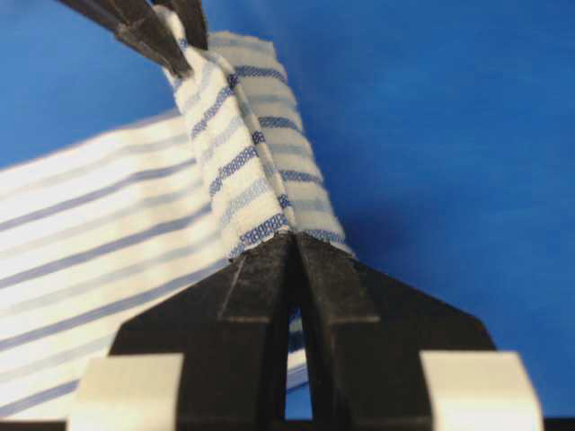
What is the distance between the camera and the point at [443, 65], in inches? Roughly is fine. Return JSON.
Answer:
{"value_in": 11}
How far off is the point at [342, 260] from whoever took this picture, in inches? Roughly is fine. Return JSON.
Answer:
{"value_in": 5}
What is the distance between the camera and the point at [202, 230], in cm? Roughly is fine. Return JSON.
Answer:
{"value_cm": 25}
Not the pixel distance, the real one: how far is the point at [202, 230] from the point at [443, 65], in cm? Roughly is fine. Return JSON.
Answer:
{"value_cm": 14}
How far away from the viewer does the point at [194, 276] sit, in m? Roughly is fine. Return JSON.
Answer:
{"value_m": 0.25}
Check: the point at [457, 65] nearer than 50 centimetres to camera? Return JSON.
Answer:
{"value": true}
